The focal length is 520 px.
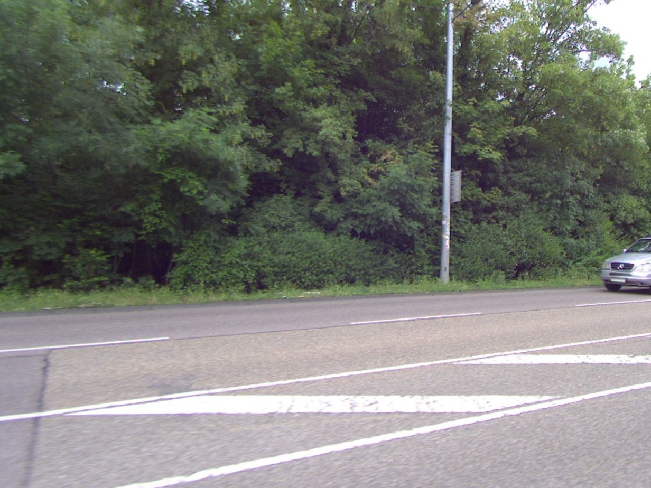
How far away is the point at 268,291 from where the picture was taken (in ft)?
42.0

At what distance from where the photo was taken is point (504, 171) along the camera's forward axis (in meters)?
18.7

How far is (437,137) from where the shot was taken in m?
16.7

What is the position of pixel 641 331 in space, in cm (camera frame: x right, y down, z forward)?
(503, 135, 772)

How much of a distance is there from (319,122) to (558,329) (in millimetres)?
7457

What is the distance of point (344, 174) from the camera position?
14537 millimetres

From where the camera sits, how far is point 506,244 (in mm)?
16891

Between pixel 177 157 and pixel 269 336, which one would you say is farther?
pixel 177 157

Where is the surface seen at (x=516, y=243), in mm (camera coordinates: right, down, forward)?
(6562, -34, 17182)

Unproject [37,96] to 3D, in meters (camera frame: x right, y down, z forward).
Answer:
(-5.28, -2.64, 10.48)

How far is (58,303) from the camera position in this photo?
426 inches

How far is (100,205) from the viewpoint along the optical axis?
12401 millimetres

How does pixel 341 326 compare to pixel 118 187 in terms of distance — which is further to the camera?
pixel 118 187

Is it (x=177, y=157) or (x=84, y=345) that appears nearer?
(x=84, y=345)

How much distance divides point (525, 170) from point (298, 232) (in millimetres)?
9038

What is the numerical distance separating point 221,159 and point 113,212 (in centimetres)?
306

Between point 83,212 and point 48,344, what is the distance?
5241 mm

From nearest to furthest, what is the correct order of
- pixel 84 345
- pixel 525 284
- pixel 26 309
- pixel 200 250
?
pixel 84 345 < pixel 26 309 < pixel 200 250 < pixel 525 284

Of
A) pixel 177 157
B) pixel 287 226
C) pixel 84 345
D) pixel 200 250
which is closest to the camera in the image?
pixel 84 345

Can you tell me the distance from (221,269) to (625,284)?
1168 centimetres

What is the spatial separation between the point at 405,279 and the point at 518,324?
603cm

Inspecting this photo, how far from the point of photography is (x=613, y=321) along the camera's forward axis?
8.56 metres

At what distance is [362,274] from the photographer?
14.9m
